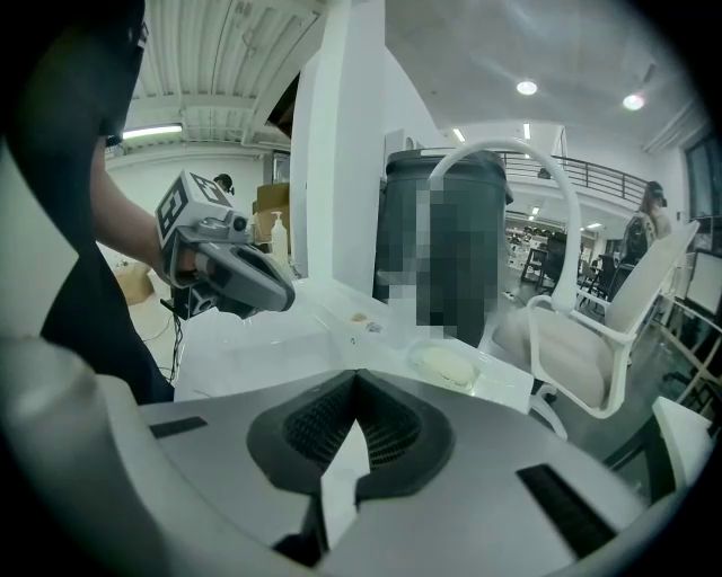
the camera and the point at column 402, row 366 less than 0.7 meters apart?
yes

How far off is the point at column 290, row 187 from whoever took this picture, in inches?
The camera is separated from the point at column 290, row 187 by 51.2 inches.

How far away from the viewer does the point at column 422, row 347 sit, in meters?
Measured from the camera, the point at column 422, row 347 is 0.312 meters away.

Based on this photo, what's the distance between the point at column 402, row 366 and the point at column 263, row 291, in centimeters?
In the real scene, the point at column 402, row 366 and the point at column 263, row 291 are separated by 26.5 centimeters, point to point.

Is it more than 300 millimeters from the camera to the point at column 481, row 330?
yes

